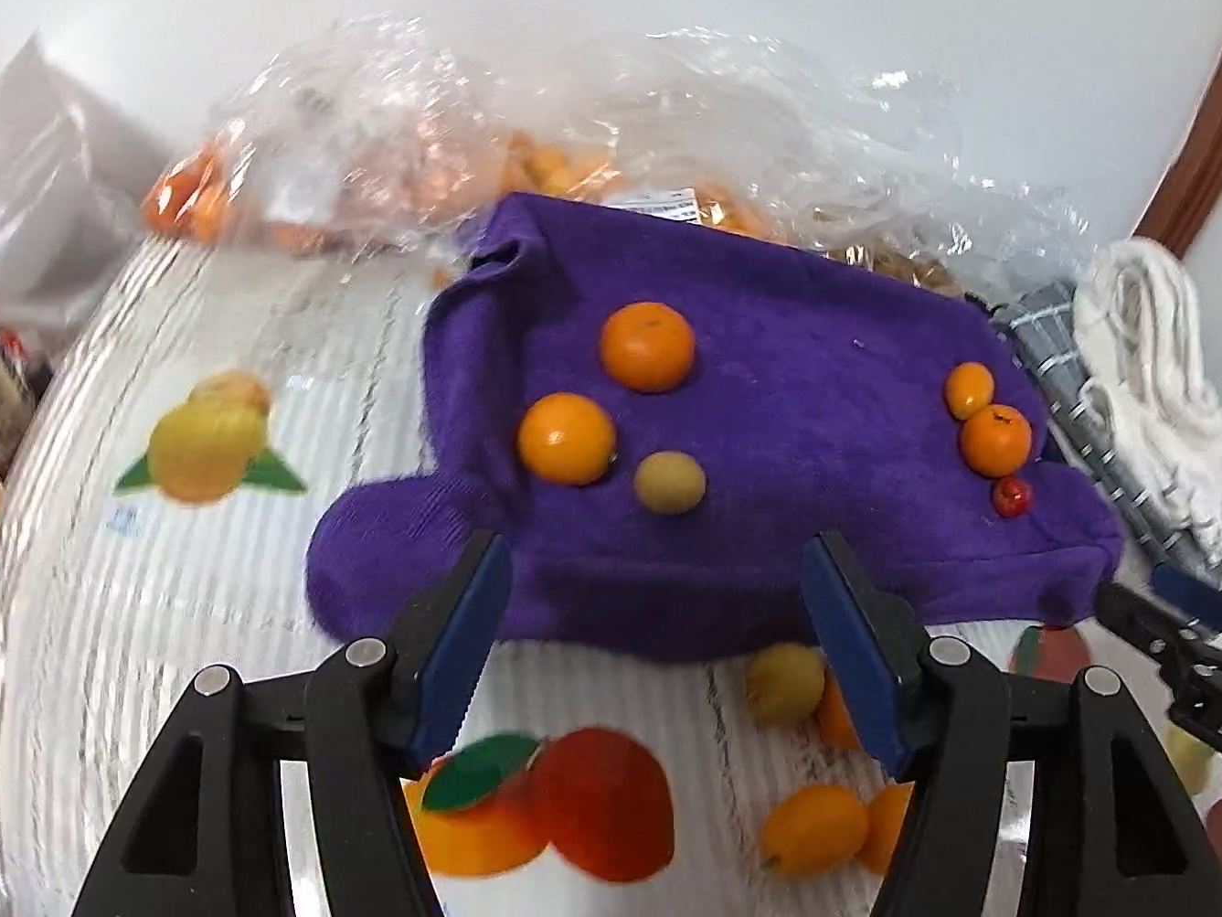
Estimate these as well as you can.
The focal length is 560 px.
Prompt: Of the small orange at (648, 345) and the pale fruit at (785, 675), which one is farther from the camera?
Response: small orange

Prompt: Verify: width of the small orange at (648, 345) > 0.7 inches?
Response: Yes.

